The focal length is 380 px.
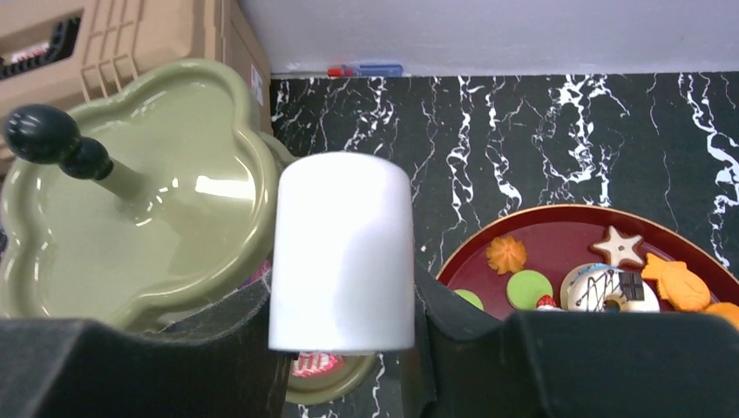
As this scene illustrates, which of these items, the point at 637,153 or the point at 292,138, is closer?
the point at 637,153

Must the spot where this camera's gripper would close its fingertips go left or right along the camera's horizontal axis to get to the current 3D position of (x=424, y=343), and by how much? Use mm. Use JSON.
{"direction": "right", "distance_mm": 18}

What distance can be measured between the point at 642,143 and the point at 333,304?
480mm

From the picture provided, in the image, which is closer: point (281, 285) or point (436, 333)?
point (436, 333)

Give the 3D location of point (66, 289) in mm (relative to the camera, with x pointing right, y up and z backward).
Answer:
(-181, -46, -223)

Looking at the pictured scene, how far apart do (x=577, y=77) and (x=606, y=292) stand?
0.992ft

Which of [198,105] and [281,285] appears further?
[198,105]

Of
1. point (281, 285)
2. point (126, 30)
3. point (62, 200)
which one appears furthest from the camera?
point (126, 30)

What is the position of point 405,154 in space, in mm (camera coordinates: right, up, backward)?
(47, 76, -496)

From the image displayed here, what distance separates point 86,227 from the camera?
0.788ft

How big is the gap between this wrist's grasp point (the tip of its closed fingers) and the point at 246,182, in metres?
0.108

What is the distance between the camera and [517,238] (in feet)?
1.360

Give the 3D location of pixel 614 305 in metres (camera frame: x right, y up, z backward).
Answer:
(0.214, -0.081, -0.327)

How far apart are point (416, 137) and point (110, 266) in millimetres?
378

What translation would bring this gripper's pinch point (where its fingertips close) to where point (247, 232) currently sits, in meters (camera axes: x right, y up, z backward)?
(-0.058, 0.007, -0.053)

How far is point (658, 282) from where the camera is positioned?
0.357m

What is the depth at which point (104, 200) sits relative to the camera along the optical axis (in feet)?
0.807

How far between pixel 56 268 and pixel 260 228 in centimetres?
14.2

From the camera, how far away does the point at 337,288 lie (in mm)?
88

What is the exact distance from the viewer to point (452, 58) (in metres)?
0.522

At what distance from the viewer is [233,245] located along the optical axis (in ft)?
0.689

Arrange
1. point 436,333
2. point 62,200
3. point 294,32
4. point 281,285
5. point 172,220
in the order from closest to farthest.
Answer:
point 436,333
point 281,285
point 172,220
point 62,200
point 294,32

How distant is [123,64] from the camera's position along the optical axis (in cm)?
35.5

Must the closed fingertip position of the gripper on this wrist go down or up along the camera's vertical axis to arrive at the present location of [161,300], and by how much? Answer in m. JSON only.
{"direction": "down", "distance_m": 0.029}

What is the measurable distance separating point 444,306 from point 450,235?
360 millimetres

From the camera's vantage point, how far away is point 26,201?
0.252 meters

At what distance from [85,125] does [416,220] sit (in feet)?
1.080
